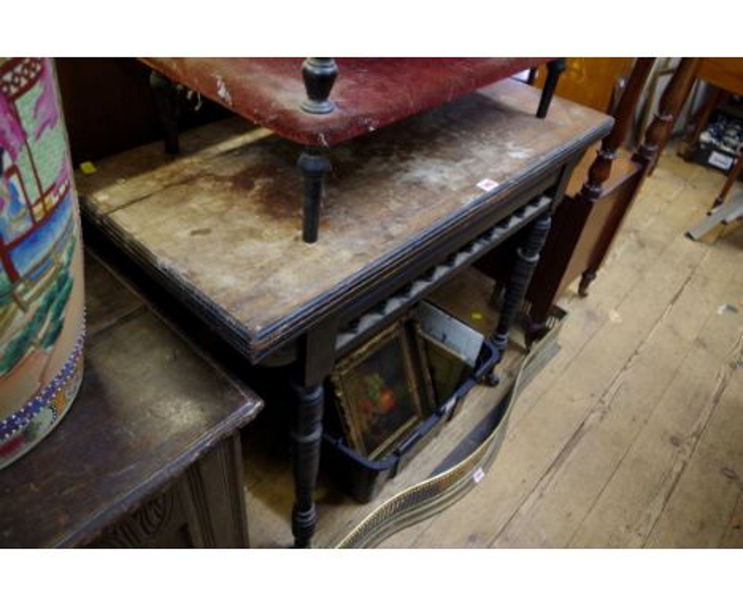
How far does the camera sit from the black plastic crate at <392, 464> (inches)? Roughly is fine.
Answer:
Approximately 73 inches.
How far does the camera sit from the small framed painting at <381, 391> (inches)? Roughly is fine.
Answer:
Approximately 78 inches.
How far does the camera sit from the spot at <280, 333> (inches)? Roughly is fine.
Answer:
Approximately 49 inches.
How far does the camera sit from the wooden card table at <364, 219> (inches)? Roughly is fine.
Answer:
Approximately 57 inches.
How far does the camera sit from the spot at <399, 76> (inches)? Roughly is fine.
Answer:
Approximately 55 inches.
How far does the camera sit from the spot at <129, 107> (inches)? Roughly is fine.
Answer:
Approximately 61 inches.
